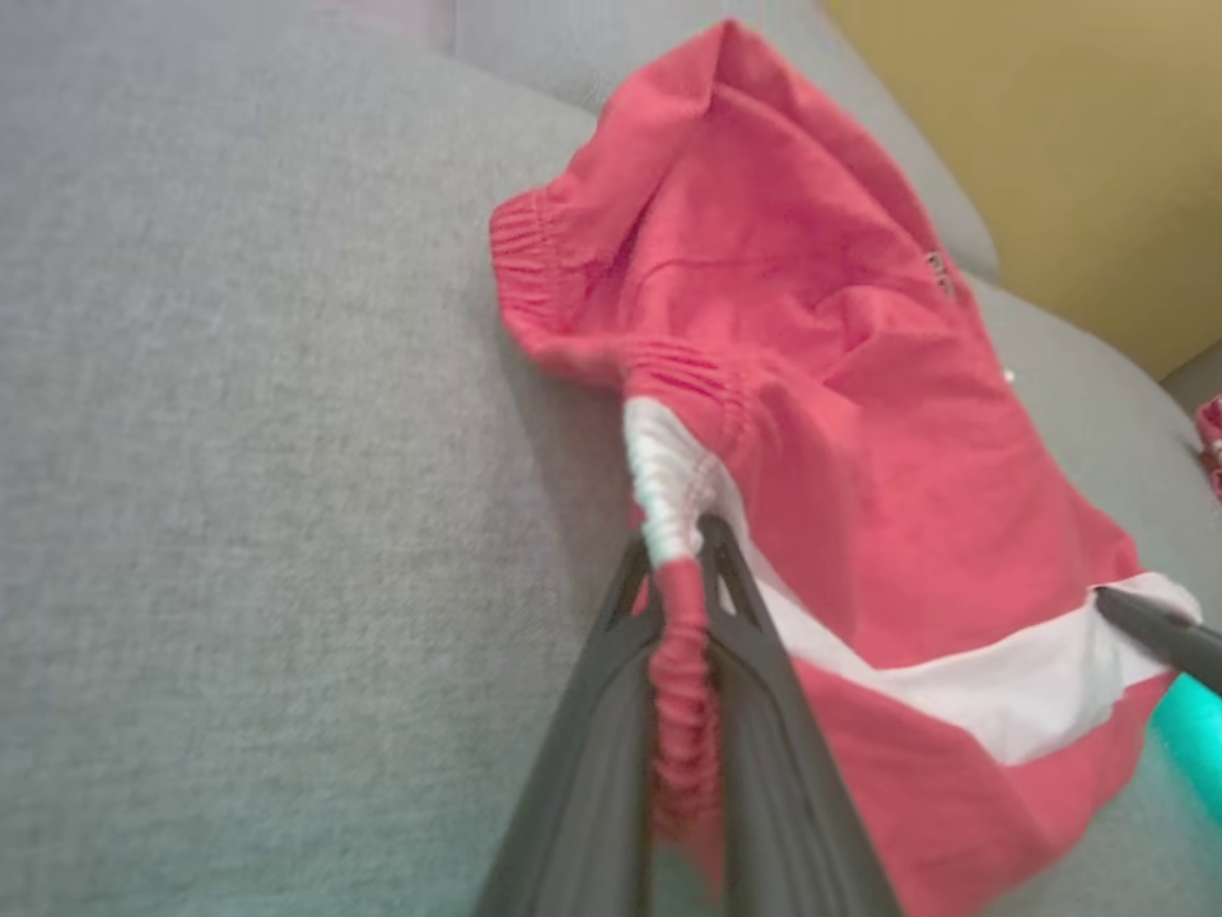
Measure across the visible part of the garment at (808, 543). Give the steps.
Real span ≈ 20.0 cm
Edge pixels: (558, 179), (1034, 870)
Span in pixels = √((1034 - 558)² + (870 - 179)²) = 839 px
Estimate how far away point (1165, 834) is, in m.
0.201
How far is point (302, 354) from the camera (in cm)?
14.0
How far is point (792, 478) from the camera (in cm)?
13.1
